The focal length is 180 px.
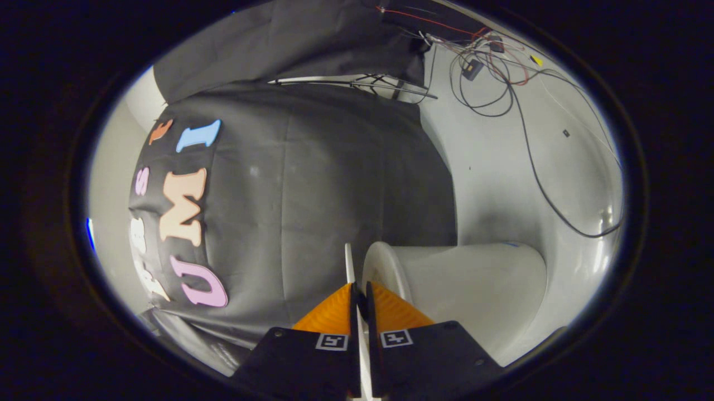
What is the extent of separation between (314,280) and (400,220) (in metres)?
0.381

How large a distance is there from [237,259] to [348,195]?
53.6 centimetres

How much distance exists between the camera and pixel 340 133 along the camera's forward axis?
0.563m

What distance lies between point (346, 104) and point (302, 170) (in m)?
0.326

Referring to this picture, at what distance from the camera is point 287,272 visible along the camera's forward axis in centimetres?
55.8

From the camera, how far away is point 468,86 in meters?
0.376

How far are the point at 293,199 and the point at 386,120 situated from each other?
0.460m

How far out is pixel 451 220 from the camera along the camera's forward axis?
0.570 m

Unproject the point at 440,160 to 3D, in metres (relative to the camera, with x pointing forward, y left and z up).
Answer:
(0.594, -0.285, 0.184)

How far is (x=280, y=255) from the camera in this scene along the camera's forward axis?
0.558 m

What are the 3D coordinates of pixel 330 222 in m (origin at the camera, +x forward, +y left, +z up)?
(0.564, 0.101, -0.067)

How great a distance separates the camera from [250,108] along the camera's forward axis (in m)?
0.532

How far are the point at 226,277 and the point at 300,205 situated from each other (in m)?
0.533

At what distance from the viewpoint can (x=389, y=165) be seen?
0.572 m

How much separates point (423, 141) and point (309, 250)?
1.943 feet

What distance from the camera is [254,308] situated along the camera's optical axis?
21.53 inches

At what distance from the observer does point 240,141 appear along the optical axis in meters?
0.545

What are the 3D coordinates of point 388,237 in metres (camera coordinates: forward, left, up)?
(0.569, -0.085, -0.124)
